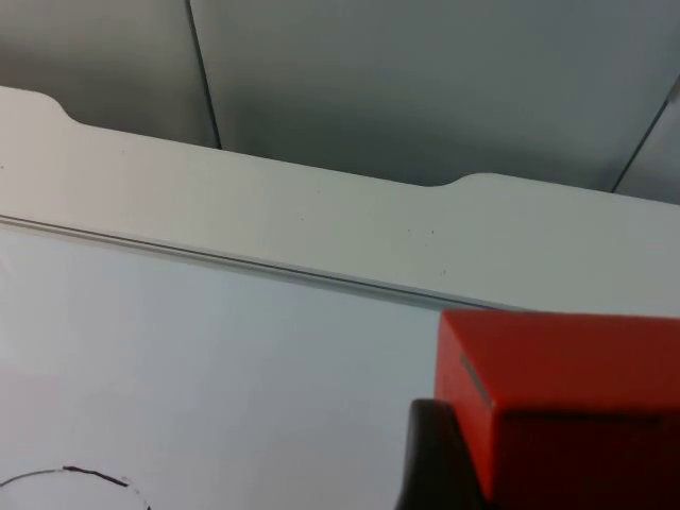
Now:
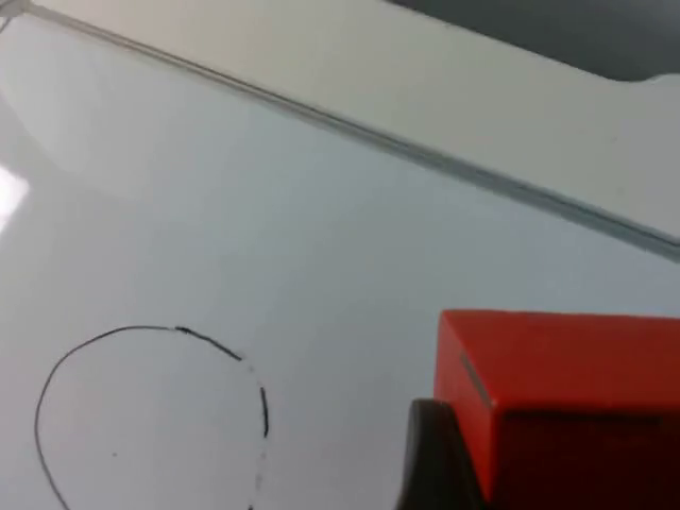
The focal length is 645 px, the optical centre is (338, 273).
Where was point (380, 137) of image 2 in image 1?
[240, 263]
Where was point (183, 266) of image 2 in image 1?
[66, 408]
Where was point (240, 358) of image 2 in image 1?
[126, 484]
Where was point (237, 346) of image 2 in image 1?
[123, 474]
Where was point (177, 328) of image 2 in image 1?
[65, 468]
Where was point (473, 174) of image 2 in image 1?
[324, 282]
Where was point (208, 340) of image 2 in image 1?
[95, 474]
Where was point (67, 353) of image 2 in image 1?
out of view
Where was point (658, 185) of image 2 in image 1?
[478, 266]
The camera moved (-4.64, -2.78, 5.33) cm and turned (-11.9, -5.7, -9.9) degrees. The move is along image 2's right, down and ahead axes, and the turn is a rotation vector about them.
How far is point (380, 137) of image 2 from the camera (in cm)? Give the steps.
Match in image 1: (240, 263)
Lens distortion: small
Corrected for the turn = (240, 263) rotated by (11.9, 5.7, 9.9) degrees = (318, 116)
Disparity in x = 318 - 380 = -62 px
Pixels from centre = 318 - 338 = -20 px
Depth = (focal length * move right - pixels from centre * move ahead) / disparity = (645 * (-4.64) - (-20) * 5.33) / (-62) = (-2992.8 - (-106.6)) / (-62) = -2886.2 / (-62) = 46.6 cm
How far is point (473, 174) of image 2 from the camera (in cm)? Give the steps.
Match in image 1: (324, 282)
Lens distortion: small
Corrected for the turn = (324, 282) rotated by (11.9, 5.7, 9.9) degrees = (399, 150)
Disparity in x = 399 - 473 = -74 px
Pixels from centre = 399 - 338 = 61 px
Depth = (focal length * move right - pixels from centre * move ahead) / disparity = (645 * (-4.64) - 61 * 5.33) / (-74) = (-2992.8 - 325.13) / (-74) = -3317.93 / (-74) = 44.8 cm
